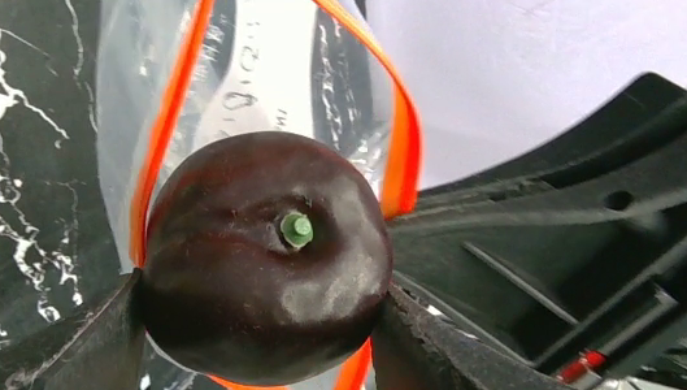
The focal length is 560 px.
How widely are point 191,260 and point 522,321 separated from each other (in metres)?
0.133

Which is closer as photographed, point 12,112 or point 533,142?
point 12,112

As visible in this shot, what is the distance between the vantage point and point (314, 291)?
0.117m

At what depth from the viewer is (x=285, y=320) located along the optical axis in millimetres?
114

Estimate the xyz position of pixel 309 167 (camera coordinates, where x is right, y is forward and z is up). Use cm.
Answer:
(-0.8, 12.7, 0.6)

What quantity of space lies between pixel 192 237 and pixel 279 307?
0.024m

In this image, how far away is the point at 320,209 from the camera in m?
0.125

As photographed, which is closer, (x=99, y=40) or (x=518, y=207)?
(x=518, y=207)

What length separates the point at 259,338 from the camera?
0.113 metres

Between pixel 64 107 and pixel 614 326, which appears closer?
pixel 614 326

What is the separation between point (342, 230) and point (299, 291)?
0.017 metres

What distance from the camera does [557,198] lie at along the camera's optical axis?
0.186m

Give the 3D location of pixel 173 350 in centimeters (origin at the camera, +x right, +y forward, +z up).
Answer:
(-3.8, 11.9, -3.4)

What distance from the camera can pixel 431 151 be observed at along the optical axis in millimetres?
795

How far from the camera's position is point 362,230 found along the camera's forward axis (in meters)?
0.126

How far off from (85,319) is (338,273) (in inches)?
2.04

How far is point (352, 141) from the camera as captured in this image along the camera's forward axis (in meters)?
0.714
